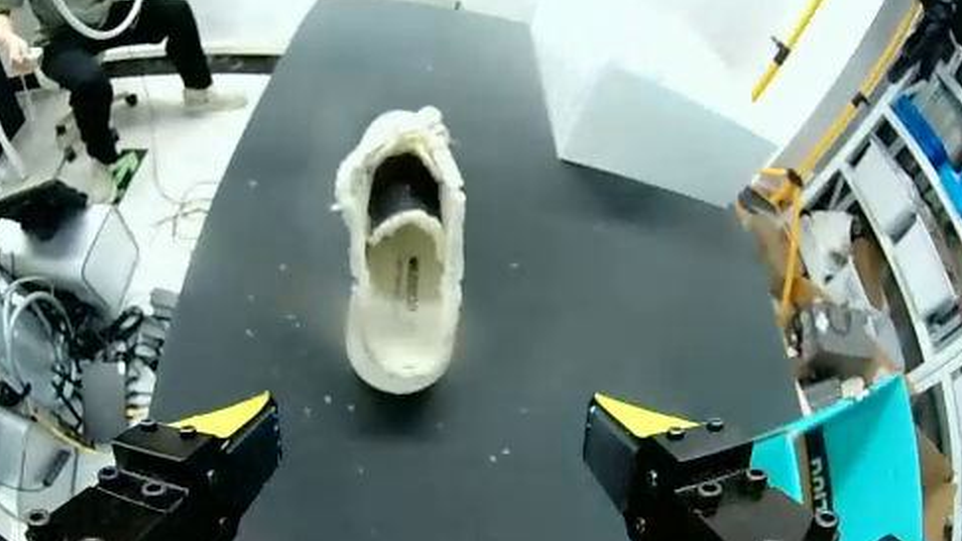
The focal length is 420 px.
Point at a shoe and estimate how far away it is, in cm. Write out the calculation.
Pixel: (401, 193)
Edges: (350, 250), (463, 250)
Size in the image = 463 − 350 = 113 px
Real size ≈ 7.7 cm
Depth = focal length × real size ÷ size in the image = 420 × 7.7 ÷ 113 = 28.6 cm
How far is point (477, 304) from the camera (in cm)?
35.1
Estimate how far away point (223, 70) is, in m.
1.58
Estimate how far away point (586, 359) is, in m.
0.34
